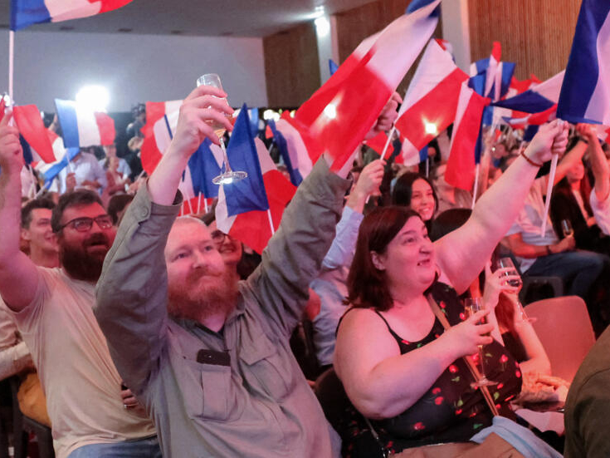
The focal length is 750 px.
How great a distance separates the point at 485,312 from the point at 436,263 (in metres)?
0.61

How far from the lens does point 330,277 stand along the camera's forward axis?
12.1 feet

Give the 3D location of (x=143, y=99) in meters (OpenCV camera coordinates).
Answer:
(-3.43, -2.74, 15.81)

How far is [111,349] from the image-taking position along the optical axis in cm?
193

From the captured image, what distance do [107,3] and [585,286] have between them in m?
4.44

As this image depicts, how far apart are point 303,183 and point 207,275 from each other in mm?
373

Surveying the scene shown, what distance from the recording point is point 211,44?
1659cm

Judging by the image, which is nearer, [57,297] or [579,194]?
[57,297]

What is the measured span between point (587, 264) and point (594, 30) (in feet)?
11.4

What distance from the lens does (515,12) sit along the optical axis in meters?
12.1

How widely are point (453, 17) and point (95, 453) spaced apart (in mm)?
11530

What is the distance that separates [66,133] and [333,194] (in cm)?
473

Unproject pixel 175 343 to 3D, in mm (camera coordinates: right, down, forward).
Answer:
(-348, 308, 2007)

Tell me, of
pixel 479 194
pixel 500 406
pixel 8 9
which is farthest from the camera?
pixel 8 9

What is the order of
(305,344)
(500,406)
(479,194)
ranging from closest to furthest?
1. (500,406)
2. (305,344)
3. (479,194)

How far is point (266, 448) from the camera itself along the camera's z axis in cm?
193

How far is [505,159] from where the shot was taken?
807cm

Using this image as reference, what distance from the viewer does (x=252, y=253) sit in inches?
186

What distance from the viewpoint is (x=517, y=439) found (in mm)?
2074

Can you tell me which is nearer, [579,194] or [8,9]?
[579,194]

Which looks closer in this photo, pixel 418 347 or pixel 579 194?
pixel 418 347

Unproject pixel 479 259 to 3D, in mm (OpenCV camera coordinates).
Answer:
(642, 113, 2785)

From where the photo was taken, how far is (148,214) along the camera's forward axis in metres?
1.69
